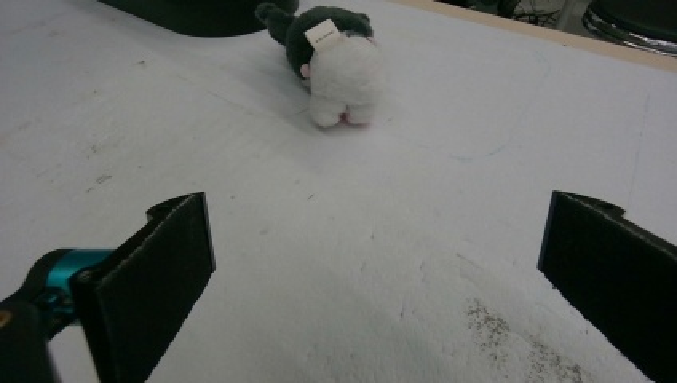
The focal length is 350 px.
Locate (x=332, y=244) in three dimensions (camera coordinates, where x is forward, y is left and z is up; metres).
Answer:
(0.175, 0.003, -0.027)

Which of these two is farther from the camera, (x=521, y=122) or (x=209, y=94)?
(x=209, y=94)

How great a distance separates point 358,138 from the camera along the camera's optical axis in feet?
0.757

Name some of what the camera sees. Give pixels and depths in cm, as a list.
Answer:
- plush toy [340, 66]: 20.2 cm

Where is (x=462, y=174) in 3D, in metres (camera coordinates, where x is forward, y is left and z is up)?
(0.207, -0.074, 0.010)

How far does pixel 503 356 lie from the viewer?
139 mm

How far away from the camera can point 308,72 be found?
235 millimetres

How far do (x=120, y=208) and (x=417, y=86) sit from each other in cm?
21.9

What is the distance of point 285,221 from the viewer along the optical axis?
0.610 ft

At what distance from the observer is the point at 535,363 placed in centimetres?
13.8

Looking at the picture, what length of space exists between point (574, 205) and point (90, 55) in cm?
38.7

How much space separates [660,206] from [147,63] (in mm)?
383

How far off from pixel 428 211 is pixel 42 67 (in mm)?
348

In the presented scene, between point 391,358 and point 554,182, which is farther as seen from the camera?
point 554,182

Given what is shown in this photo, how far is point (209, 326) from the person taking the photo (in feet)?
0.487

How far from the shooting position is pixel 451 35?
1.085ft

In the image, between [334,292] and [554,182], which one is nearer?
[334,292]

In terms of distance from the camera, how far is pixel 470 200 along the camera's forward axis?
0.194m
